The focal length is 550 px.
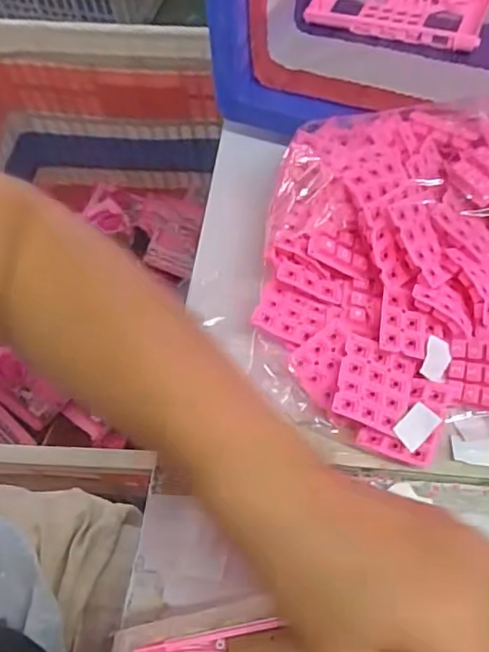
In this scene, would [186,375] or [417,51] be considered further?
[417,51]

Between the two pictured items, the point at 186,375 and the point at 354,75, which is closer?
the point at 186,375

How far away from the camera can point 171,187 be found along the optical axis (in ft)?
4.593

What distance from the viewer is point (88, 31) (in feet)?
3.596

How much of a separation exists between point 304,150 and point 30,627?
0.385 meters

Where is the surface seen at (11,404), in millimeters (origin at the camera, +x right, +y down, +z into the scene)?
(-370, 138, 912)

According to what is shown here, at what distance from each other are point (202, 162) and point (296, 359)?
103.7 cm

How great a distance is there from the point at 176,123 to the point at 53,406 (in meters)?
0.655

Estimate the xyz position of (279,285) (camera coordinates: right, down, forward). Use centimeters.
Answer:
(2.7, -2.4, 40.6)

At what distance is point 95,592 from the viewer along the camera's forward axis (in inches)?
14.79

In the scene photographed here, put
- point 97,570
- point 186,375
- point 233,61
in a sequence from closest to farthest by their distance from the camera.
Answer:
point 186,375
point 97,570
point 233,61

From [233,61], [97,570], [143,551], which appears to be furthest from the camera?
[233,61]

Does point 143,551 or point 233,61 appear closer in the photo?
point 143,551

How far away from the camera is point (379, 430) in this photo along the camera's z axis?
13.40 inches

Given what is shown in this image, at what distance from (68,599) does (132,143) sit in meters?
1.089

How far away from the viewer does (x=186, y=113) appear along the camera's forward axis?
1.219 metres

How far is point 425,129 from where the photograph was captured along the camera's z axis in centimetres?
41.6

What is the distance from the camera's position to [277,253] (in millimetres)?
400

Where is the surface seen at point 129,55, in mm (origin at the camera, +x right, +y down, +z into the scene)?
(-197, -466, 1111)

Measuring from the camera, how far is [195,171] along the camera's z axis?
4.476 ft

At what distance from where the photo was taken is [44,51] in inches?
44.93

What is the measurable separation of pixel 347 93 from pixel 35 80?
882 mm

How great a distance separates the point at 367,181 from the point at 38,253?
0.704ft
